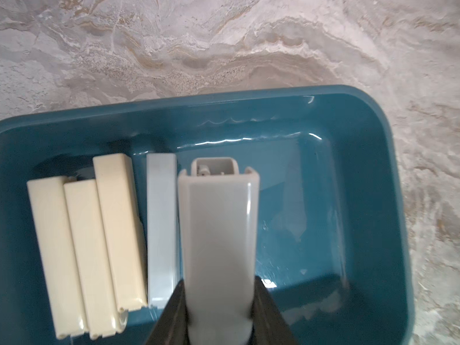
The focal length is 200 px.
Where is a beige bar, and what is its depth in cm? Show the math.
Pixel: (124, 237)
Edge pixels: (111, 154), (137, 309)
Size in the image = √((137 − 111)² + (309 − 154)²) = 157 px
Physical size ≈ 13.4 cm
Depth = focal length × physical size ÷ size in the image = 200 × 13.4 ÷ 157 = 17.1 cm
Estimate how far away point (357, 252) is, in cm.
21.5
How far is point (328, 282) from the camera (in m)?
0.238
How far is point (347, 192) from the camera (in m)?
0.211
